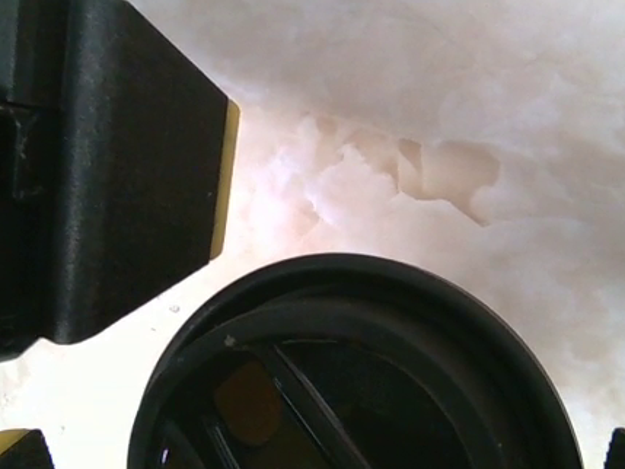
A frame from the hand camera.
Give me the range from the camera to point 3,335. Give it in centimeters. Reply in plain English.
In camera coordinates, point 3,335 has a depth of 10 cm.
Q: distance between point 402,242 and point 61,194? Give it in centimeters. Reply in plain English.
Point 61,194 lies at a distance from point 402,242 of about 14 cm.
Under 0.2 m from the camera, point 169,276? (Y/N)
Y
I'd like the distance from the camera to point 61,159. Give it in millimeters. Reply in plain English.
The range from the camera to point 61,159 is 96 mm.
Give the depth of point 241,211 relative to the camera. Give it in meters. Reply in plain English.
In this image, the depth of point 241,211 is roughly 0.24 m.
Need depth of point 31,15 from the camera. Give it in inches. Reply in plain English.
Seen from the camera, point 31,15 lies at a depth of 3 in.
